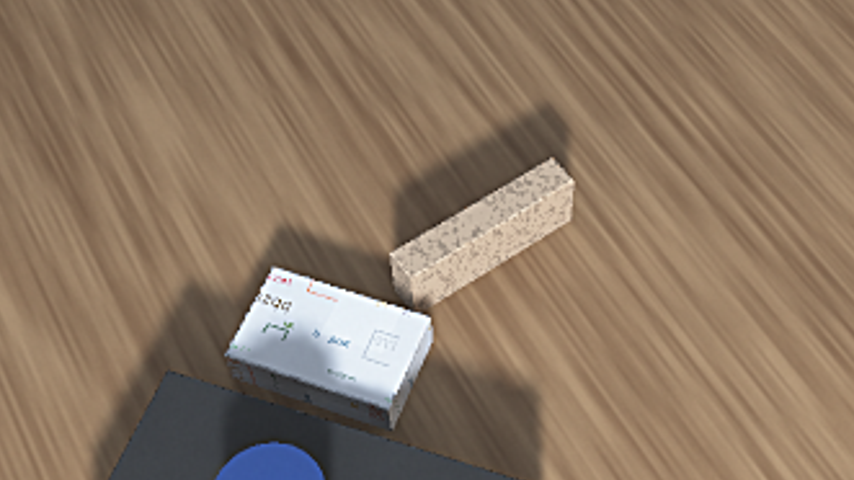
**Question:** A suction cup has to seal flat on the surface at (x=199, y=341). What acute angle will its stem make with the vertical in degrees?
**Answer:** ~0°.

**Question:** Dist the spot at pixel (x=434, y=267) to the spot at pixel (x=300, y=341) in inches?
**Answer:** ~2.4 inches.

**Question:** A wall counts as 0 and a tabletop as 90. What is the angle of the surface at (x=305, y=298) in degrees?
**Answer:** ~90°.

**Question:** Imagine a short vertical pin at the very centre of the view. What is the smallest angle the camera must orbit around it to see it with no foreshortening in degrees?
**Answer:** ~57°.

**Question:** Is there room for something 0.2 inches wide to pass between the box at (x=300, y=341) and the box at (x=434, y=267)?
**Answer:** Yes.

